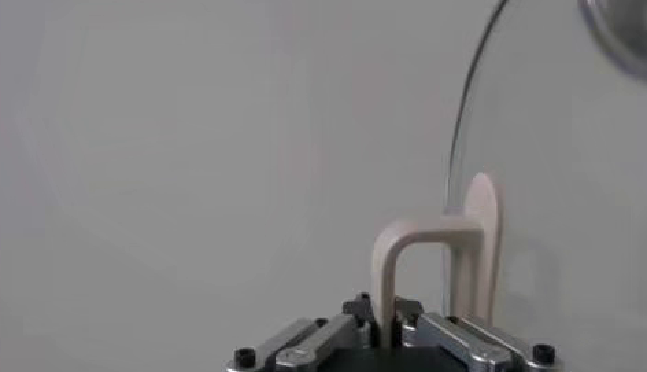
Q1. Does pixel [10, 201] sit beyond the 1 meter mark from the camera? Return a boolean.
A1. false

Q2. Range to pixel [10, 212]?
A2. roughly 0.690 meters

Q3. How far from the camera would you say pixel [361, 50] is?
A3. roughly 0.549 meters

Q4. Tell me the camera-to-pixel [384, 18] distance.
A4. roughly 0.537 meters

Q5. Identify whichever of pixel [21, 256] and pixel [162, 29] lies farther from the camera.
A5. pixel [21, 256]

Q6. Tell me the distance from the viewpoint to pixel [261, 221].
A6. roughly 0.616 meters

